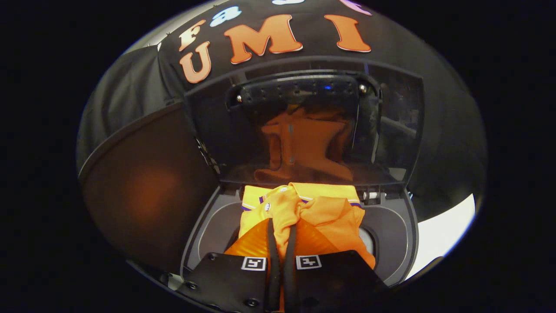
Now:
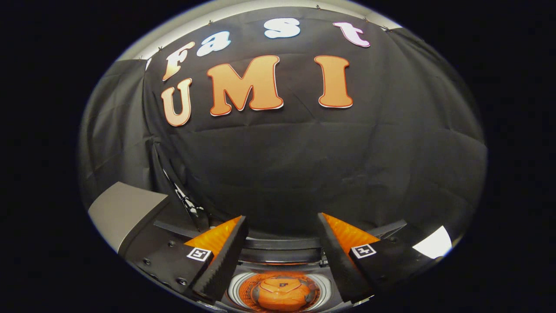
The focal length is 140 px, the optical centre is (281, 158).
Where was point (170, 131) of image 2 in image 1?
[190, 88]
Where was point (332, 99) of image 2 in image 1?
[350, 44]
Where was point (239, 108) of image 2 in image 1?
[260, 53]
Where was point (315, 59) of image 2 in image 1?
[325, 16]
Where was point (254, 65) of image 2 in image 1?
[269, 22]
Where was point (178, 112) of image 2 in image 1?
[198, 70]
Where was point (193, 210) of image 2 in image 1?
[216, 168]
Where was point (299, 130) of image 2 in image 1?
[321, 68]
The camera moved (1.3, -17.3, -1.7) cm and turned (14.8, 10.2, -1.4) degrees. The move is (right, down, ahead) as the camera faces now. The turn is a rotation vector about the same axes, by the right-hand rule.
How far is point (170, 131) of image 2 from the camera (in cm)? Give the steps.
In image 1: (190, 88)
Lens distortion: too large to triangulate
Depth ~ 70.7 cm
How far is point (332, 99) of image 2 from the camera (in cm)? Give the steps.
In image 1: (350, 44)
Lens distortion: too large to triangulate
Depth ~ 56.4 cm
